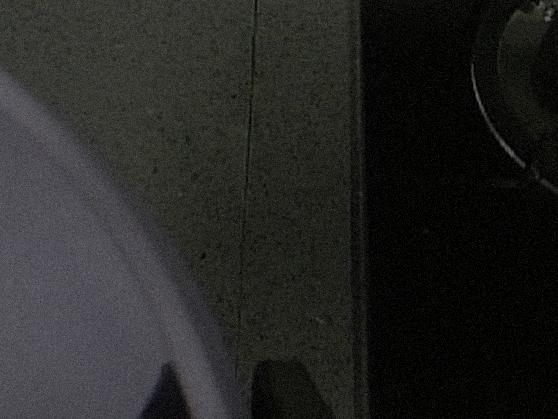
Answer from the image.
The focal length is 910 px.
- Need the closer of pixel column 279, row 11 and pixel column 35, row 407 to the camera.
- pixel column 35, row 407
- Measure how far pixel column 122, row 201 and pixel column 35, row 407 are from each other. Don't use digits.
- sixty-two millimetres
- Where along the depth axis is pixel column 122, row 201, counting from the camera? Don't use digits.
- one hundred one millimetres
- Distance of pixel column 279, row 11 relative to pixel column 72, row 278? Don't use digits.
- four hundred one millimetres
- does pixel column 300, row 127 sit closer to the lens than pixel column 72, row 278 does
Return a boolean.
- false
